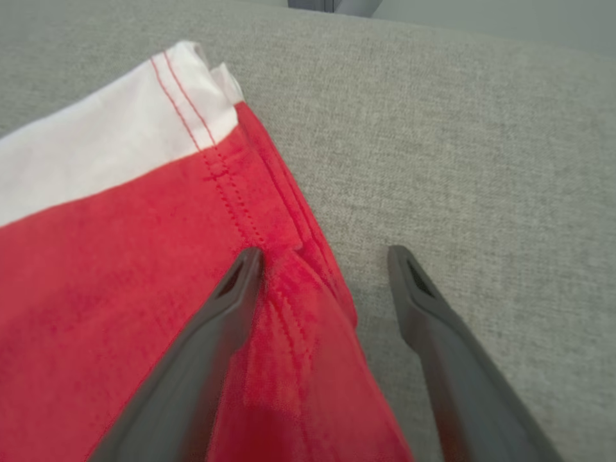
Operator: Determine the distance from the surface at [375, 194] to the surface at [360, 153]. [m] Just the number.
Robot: 0.019
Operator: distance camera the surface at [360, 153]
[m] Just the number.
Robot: 0.122
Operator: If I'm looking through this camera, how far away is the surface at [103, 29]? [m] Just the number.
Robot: 0.156
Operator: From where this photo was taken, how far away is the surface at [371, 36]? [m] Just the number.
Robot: 0.147
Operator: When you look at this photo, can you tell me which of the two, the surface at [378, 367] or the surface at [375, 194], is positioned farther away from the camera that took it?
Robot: surface at [375, 194]
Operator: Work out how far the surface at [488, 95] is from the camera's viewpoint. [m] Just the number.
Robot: 0.130
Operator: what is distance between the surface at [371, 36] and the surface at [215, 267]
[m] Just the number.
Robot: 0.127
